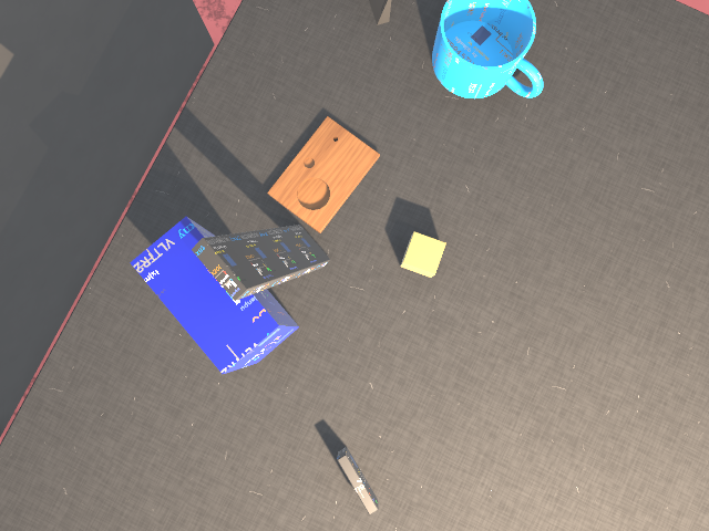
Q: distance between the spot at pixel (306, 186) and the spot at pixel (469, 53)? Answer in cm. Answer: 21
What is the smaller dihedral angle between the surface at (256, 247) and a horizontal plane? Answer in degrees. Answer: 71
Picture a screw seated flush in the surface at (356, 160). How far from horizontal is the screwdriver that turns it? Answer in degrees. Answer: 90
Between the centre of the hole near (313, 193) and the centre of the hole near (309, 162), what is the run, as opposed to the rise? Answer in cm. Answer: 3
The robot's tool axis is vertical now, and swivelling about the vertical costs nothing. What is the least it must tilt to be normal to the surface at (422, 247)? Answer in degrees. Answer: 0
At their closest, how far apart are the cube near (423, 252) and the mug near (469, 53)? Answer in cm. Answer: 15
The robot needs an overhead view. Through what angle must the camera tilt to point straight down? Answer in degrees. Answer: 6
